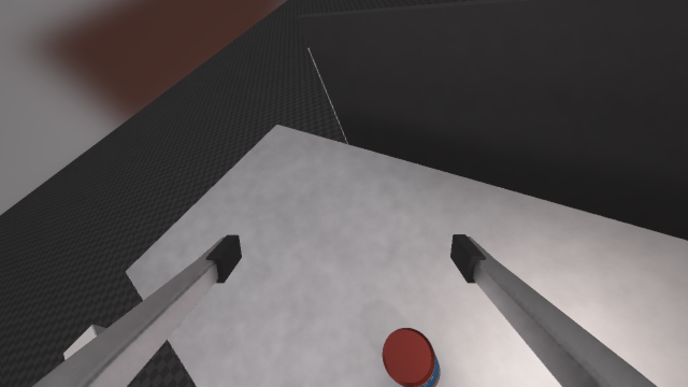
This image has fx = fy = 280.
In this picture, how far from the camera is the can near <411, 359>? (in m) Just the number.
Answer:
0.346
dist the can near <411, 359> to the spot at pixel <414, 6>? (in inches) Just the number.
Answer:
30.7
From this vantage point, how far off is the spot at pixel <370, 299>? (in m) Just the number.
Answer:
0.530
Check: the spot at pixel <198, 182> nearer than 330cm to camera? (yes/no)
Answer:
yes
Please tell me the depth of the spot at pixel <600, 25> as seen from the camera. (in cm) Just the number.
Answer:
52.0
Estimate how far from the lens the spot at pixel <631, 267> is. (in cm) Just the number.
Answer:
43.2
